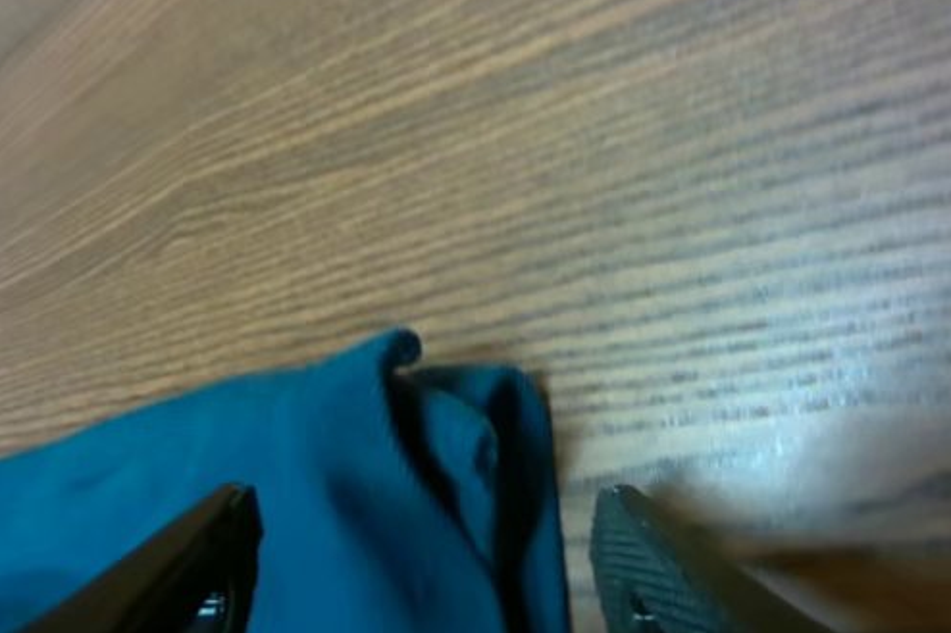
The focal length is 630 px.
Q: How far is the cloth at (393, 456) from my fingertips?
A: 31 mm.
